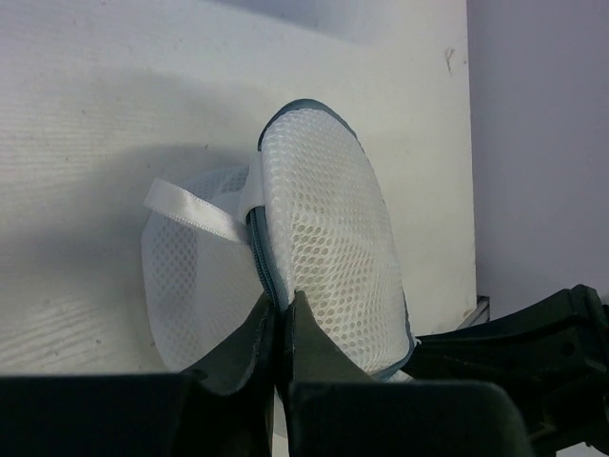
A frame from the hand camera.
1. Is the bag at pixel (324, 238) at less than 100 millimetres from the camera?
no
2. what's the real distance the bag at pixel (324, 238) to the spot at pixel (39, 96)
No need to be exact. Say it as you would aloud.
one hundred sixty-one millimetres
3. The spot at pixel (505, 307) is how far from the camera? No need to be exact. Say it as you would aloud.
seven hundred twenty-two millimetres
4. Identify the one closer to the camera: the spot at pixel (34, 372) or the spot at pixel (537, 268).
the spot at pixel (34, 372)
5. the spot at pixel (77, 101) vs the spot at pixel (445, 176), which is further away
the spot at pixel (445, 176)
6. Which sits closer to the camera, the spot at pixel (276, 26) or the spot at pixel (39, 96), in this frame?
the spot at pixel (39, 96)
